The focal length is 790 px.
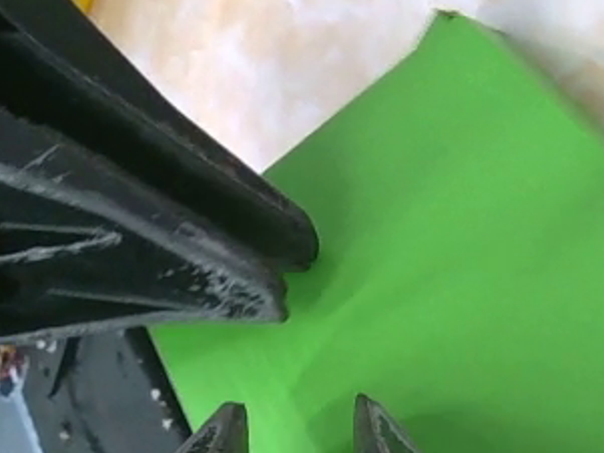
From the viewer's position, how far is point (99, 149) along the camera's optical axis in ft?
0.558

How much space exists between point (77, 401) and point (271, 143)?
0.202 meters

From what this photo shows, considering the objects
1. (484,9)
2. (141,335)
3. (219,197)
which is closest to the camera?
(219,197)

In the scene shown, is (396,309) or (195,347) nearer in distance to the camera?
(396,309)

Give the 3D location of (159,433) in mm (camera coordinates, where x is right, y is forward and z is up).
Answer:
(-63, 340, -91)

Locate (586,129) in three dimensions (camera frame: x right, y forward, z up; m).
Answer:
(0.056, 0.156, 0.019)

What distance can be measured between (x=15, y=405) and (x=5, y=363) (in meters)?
0.027

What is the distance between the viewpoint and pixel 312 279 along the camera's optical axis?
6.94 inches

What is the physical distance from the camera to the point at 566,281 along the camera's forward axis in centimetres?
14.4

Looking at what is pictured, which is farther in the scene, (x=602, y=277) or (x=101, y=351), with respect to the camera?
(x=101, y=351)

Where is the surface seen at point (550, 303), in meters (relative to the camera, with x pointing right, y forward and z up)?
(0.046, 0.144, -0.014)

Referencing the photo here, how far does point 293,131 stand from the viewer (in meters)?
0.278

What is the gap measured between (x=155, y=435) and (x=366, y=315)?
20.9 centimetres

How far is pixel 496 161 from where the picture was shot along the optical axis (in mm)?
163

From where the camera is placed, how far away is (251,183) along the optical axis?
167mm

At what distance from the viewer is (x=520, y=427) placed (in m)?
0.137

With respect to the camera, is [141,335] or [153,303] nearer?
[153,303]

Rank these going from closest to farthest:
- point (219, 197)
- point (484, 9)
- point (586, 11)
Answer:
point (219, 197), point (586, 11), point (484, 9)

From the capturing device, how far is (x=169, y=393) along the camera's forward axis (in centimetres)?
34.2

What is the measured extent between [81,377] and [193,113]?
16.1 cm

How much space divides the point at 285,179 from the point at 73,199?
0.200ft

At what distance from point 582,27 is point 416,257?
73 mm

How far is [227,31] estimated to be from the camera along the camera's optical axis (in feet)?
1.042
